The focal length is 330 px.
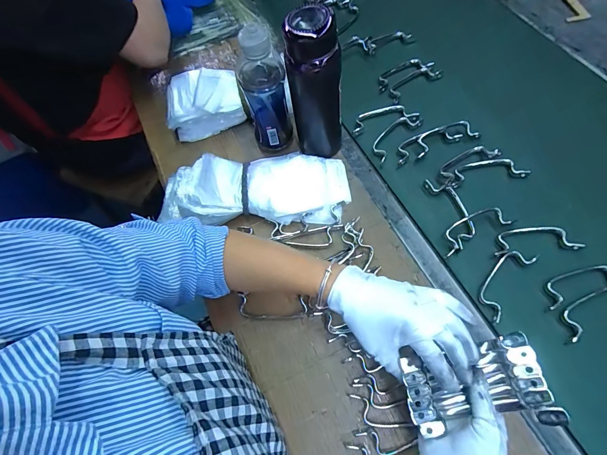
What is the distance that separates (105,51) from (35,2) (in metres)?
0.110

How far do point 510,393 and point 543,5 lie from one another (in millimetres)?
866

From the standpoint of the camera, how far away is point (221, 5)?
813mm

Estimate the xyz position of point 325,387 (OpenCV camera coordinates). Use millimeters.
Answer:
(30, 215, 447)

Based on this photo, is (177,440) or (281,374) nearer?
(177,440)

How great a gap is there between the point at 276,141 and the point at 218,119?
0.131m

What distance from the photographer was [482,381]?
1.165 ft

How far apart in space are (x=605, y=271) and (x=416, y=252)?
26.1 centimetres

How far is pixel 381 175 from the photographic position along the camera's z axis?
22.96 inches

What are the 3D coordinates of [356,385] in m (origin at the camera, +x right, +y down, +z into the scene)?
(0.070, 0.206, 0.435)

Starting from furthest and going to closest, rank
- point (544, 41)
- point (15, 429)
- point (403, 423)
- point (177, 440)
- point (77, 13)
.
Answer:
1. point (544, 41)
2. point (77, 13)
3. point (403, 423)
4. point (177, 440)
5. point (15, 429)

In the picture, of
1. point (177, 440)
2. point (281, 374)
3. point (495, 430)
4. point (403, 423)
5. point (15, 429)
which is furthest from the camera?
point (281, 374)

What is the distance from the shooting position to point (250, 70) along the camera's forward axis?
0.487 meters

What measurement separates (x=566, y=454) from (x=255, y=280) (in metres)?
0.420

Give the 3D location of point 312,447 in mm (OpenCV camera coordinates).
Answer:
(11, 274, 416)

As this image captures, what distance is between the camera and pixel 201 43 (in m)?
0.781

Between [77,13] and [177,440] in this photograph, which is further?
[77,13]

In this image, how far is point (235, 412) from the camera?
27.2cm

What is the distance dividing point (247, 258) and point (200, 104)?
13.30 inches

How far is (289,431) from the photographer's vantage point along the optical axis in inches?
16.77

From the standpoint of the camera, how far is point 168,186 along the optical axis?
0.601 m

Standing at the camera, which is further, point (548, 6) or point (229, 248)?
point (548, 6)

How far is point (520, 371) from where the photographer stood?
1.109 ft
